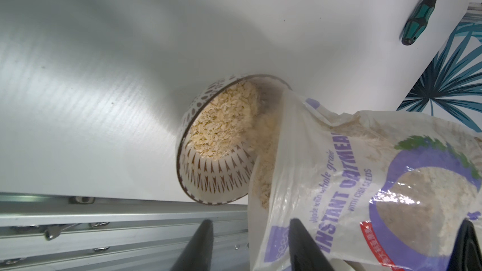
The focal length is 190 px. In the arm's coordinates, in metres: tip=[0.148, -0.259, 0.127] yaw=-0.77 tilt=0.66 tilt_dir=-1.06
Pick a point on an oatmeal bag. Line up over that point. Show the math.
Oatmeal bag: pixel (361, 185)
Spot straight below the gripper: (174, 115)
Gap right in the picture ≈ 0.071 m
Gap up in the picture ≈ -0.005 m
Picture right, in the arm's axes = (cos(yaw), sin(yaw)) = (cos(-0.77), sin(-0.77)) = (0.718, -0.696)
Picture up, in the arm's axes = (-sin(yaw), cos(yaw)) = (0.696, 0.718)
Move = gap right · picture right + gap up · picture up = 0.071 · (0.718, -0.696) + (-0.005) · (0.696, 0.718) = (0.047, -0.053) m
Target = tip + move = (0.148, -0.259) + (0.047, -0.053) = (0.195, -0.312) m
Distance to move = √(0.047² + (-0.053)²) = 0.071 m
Lined up to begin with (within 0.02 m)? 0.071 ≥ 0.02, so no
